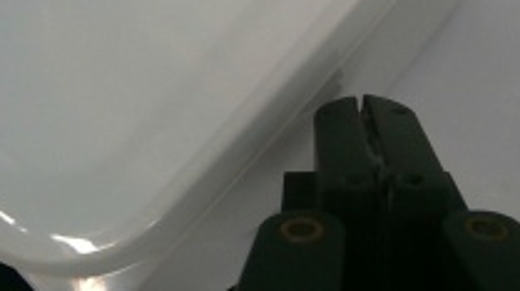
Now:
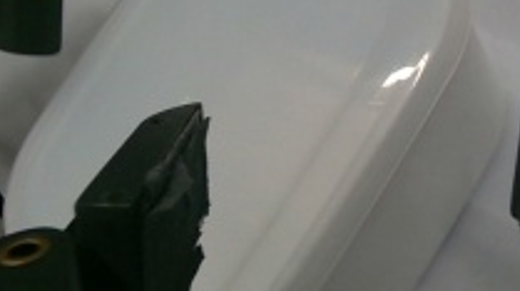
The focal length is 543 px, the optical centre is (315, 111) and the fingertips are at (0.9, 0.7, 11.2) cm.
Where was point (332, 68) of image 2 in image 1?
out of view
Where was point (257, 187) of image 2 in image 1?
[186, 13]
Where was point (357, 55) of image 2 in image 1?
out of view
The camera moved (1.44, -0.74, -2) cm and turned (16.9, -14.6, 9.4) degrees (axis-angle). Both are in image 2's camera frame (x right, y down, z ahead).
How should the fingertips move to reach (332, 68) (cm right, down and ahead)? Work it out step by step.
Same point in image 1: out of view, so can't triangulate
Estimated depth ≈ 11.6 cm
Right of the camera = (x - centre x) * depth / focal length = (332 - 315) * 11.6 / 543 = 0.4 cm
Down from the camera = (y - centre y) * depth / focal length = (68 - 111) * 11.6 / 543 = -0.9 cm
From the fingertips = (right, down, depth) - fingertips = (0.4, -0.9, 11.6) - (0.9, 0.7, 11.2) = (-0.5, -1.6, 0.4) cm
If I closed now, would that point be between the fingertips? maybe
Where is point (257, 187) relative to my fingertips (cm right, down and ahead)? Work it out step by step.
Same point in image 1: (186, 13)
Lens distortion: small
Corrected for the turn = (186, 13) rotated by (-16.9, 14.6, -9.4) degrees = (327, 186)
Parallax in x = 327 - 257 = 70 px
Pixels from centre = 327 - 315 = 12 px
Depth = (focal length * move right - pixels from centre * move ahead) / parallax = (543 * 1.44 - 12 * (-2)) / 70 = (781.92 - (-24)) / 70 = 805.92 / 70 = 11.5 cm
Right of the camera = (x - centre x) * depth / focal length = (257 - 315) * 11.5 / 543 = -1.2 cm
Down from the camera = (y - centre y) * depth / focal length = (187 - 111) * 11.5 / 543 = 1.6 cm
From the fingertips = (right, down, depth) - fingertips = (-1.2, 1.6, 11.5) - (0.9, 0.7, 11.2) = (-2.1, 0.9, 0.3) cm
If I closed now, would that point be between the fingertips? maybe
